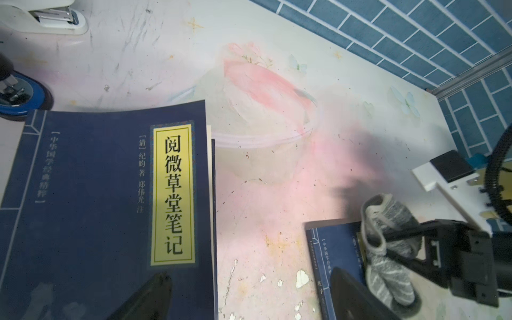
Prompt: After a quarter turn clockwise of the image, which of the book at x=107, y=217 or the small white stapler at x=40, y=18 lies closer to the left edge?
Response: the book

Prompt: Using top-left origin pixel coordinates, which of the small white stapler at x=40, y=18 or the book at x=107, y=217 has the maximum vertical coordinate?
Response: the book

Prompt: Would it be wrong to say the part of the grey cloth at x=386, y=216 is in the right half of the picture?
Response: no

